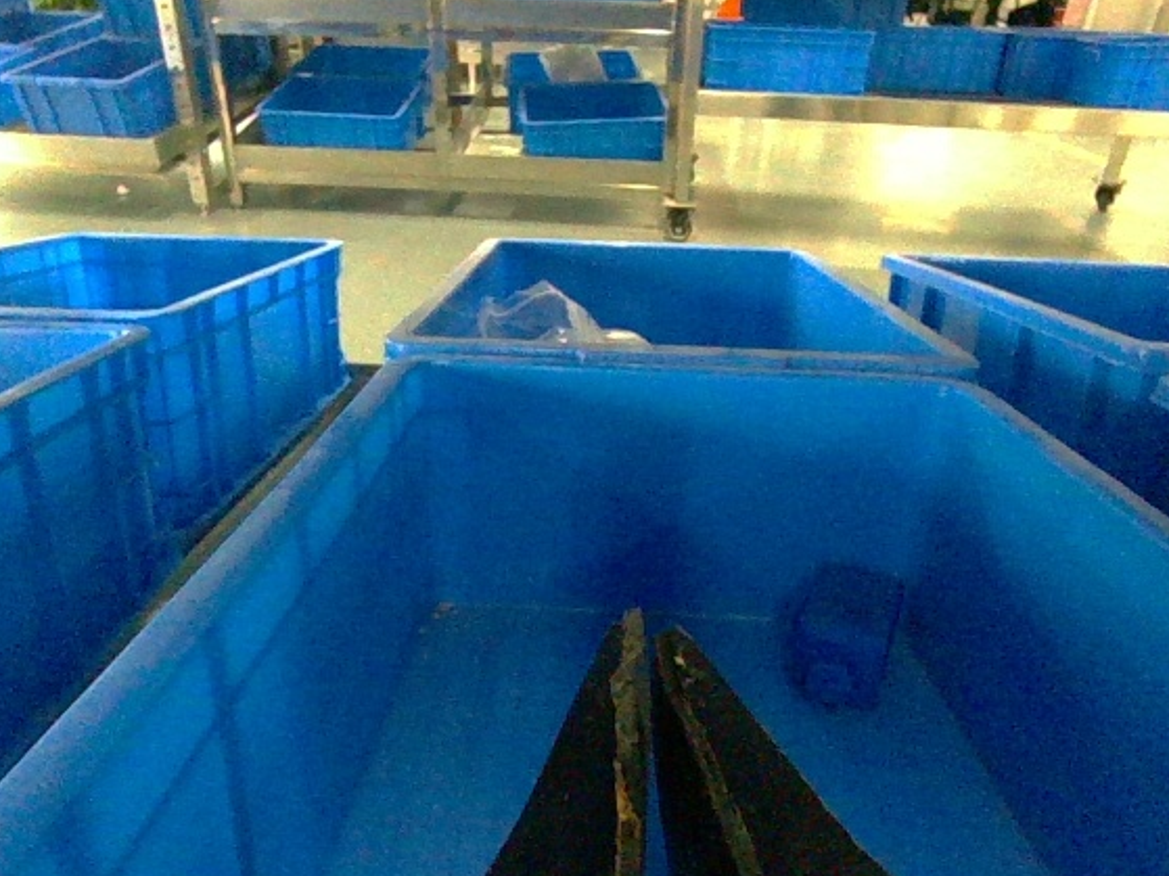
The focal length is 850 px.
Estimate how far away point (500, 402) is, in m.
0.477
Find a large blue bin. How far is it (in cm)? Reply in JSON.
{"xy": [241, 826], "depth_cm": 24.8}
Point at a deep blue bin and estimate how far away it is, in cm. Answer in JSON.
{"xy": [1071, 341], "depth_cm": 54.4}
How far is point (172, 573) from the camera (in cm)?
56.3
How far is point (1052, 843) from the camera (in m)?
0.340
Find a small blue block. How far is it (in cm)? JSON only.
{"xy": [843, 624], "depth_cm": 43.8}
